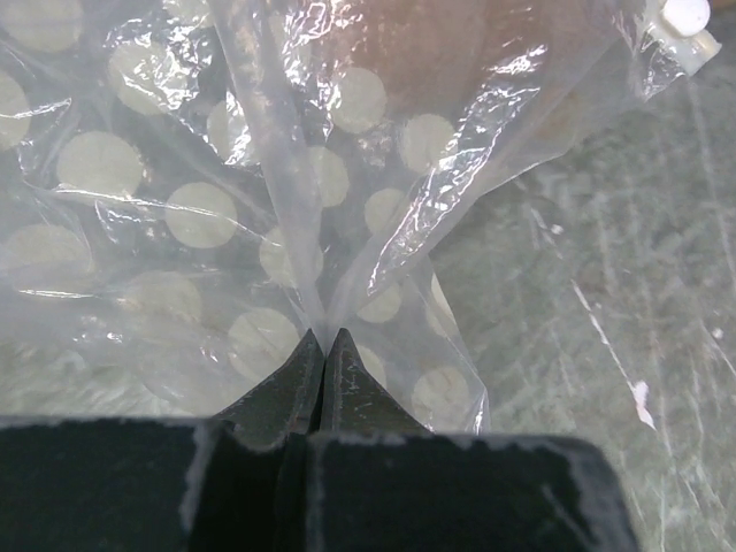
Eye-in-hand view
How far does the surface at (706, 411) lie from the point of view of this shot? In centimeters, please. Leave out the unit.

35.4

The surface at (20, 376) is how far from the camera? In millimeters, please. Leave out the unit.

277

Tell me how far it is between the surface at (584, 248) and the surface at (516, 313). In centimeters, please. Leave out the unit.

7.3

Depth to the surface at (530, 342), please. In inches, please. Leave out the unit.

13.4

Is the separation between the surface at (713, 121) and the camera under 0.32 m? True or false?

False

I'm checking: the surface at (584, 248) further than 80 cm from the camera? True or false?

False

